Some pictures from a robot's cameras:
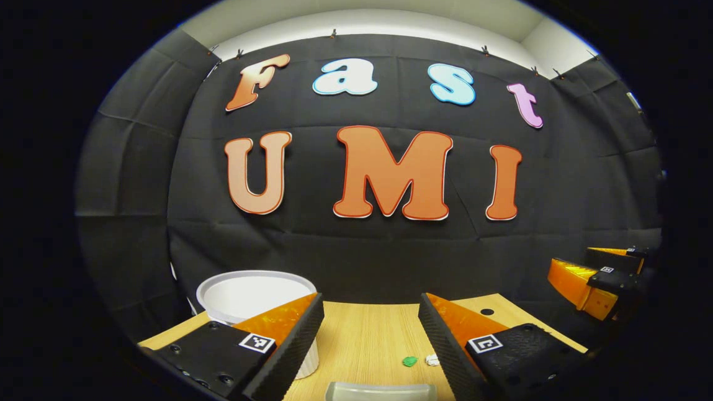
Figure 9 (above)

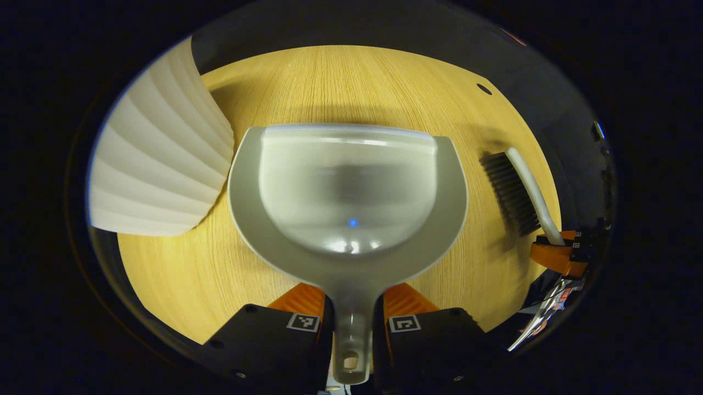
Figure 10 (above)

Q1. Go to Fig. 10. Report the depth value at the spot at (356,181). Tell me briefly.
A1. Roughly 153 mm.

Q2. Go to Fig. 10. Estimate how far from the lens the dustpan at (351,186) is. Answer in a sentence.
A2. Its depth is about 152 mm.

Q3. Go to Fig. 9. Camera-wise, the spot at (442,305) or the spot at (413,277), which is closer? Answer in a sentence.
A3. I'd say the spot at (442,305).

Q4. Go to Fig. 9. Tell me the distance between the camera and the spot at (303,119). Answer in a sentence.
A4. I'd estimate 599 mm.

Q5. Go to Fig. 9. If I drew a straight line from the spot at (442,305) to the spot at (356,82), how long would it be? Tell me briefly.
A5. 727 mm or so.

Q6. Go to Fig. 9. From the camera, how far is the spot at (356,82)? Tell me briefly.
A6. About 581 mm.

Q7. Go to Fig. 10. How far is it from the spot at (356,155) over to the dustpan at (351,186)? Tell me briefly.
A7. ~33 mm

